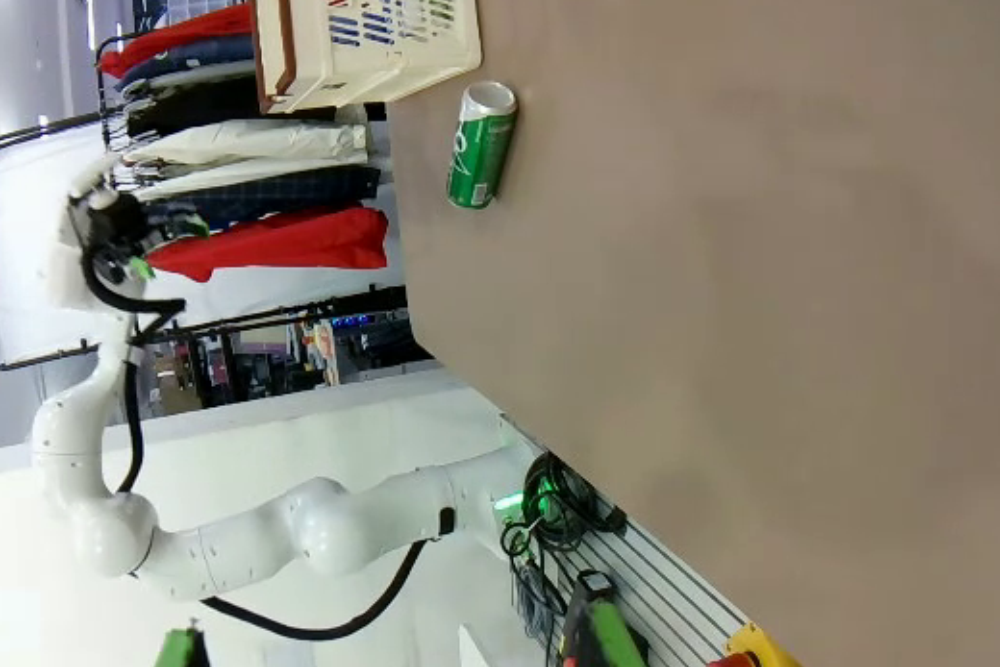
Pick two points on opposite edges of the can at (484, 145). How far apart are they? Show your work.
Actual span ≈ 5.5 cm
Endpoints: (453, 140), (508, 150)
Span in the image = √((508 − 453)² + (150 − 140)²) = 56 px
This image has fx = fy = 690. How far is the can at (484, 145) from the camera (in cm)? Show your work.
Distance = focal length × actual span / span in the image = 690 × 5.5 / 56 = 67.8 cm
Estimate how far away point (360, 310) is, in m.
3.174
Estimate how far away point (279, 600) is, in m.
2.282
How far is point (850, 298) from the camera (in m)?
0.299
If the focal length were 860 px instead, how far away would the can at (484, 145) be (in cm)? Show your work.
Distance = focal length × actual span / span in the image = 860 × 5.5 / 56 = 84.5 cm
